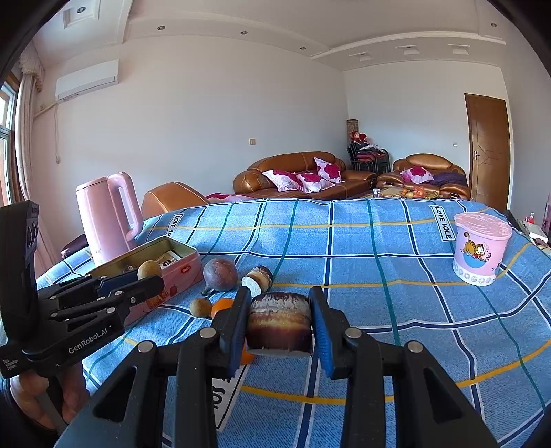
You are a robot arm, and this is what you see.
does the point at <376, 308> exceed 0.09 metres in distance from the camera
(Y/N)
Y

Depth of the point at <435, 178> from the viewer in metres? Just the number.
2.45

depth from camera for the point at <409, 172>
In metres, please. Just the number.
2.70

